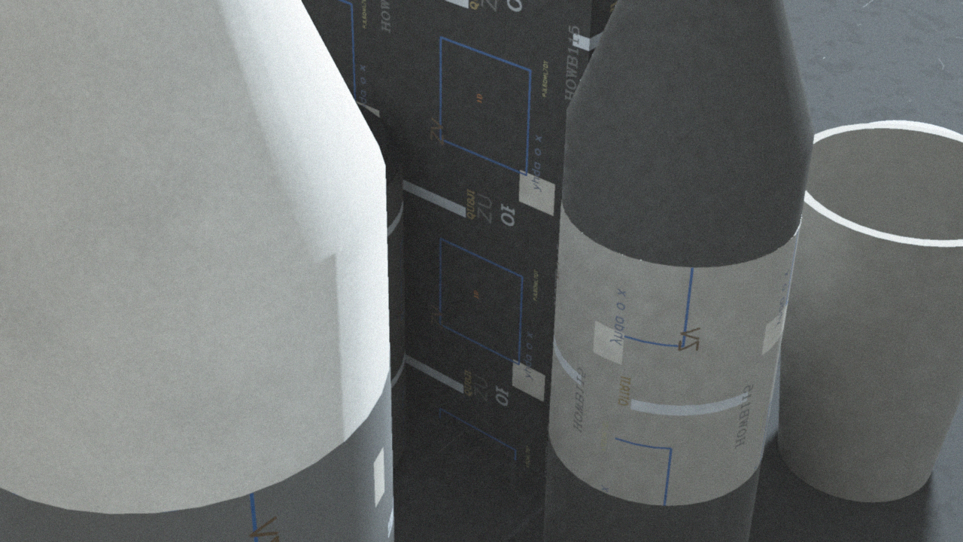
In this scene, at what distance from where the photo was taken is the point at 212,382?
205 millimetres

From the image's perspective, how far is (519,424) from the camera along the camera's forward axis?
0.44m

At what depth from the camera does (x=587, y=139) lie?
0.34 m

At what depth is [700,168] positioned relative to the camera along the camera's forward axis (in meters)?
0.32

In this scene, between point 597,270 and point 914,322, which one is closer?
point 597,270

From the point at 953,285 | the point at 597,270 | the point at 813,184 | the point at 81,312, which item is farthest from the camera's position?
the point at 813,184

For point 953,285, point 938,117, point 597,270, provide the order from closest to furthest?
point 597,270
point 953,285
point 938,117

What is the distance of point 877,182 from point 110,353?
29.9 centimetres

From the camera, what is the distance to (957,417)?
475mm

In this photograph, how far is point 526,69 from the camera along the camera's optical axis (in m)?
0.38

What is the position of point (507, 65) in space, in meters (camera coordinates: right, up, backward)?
(0.007, 0.055, -0.382)

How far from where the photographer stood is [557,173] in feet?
1.27

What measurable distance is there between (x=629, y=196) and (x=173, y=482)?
0.498 ft

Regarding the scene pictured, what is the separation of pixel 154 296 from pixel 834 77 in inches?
21.44

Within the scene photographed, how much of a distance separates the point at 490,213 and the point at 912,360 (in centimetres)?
12.5

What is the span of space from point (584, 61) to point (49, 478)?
0.20 meters

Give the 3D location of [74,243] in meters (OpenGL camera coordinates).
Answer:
(-0.055, 0.004, -0.193)

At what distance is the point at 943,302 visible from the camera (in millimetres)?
389

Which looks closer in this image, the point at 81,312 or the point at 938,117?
the point at 81,312

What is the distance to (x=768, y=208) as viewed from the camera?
334mm

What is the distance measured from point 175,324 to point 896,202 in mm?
298

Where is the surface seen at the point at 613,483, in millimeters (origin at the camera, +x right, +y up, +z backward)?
(35, -56, -379)

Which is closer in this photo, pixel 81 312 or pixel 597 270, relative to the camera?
pixel 81 312
